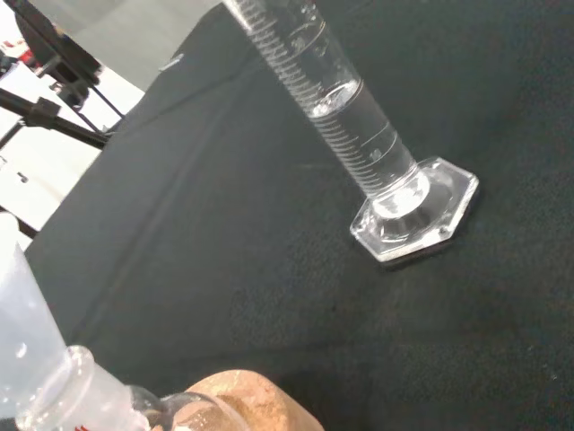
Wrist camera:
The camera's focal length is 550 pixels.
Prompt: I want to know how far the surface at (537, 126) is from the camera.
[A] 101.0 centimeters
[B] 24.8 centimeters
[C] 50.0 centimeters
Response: B

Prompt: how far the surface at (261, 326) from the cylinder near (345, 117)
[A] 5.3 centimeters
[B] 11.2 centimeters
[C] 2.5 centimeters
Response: B

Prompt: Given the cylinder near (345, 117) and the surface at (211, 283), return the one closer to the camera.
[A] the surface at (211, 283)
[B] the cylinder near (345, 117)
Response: B

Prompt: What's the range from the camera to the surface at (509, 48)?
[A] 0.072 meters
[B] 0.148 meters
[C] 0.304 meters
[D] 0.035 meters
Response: C

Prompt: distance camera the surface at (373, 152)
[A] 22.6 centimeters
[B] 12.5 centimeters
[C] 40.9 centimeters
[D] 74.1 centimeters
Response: A

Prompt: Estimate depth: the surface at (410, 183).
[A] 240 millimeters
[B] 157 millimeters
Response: A

